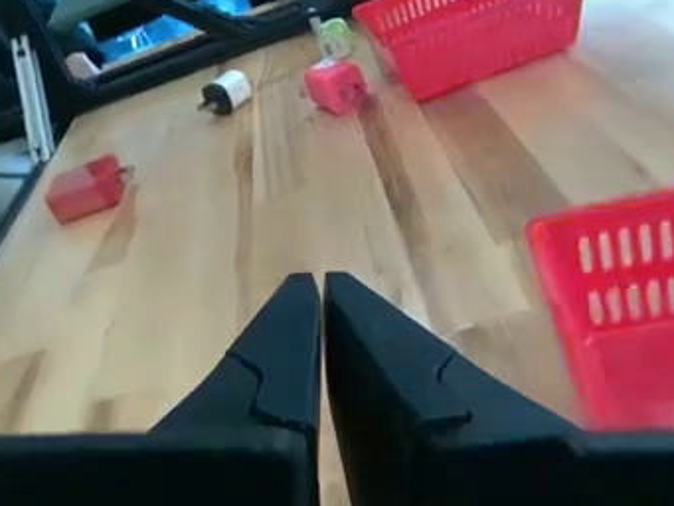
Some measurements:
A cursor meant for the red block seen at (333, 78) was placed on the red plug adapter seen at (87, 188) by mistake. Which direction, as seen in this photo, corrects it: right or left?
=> Right
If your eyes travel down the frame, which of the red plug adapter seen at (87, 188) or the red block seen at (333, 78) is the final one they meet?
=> The red plug adapter
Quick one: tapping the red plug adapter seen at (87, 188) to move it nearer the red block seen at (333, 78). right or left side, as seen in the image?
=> Left
